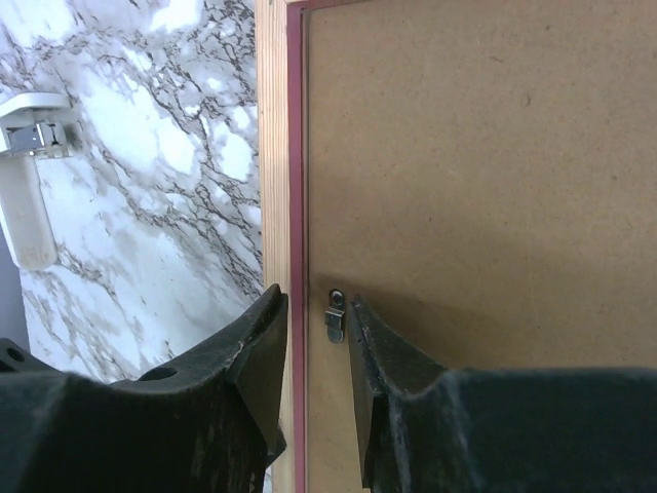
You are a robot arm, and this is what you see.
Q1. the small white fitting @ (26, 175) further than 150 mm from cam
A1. Yep

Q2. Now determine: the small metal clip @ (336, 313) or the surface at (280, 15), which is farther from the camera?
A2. I'd go with the small metal clip @ (336, 313).

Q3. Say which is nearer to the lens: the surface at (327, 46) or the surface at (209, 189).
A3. Looks like the surface at (327, 46).

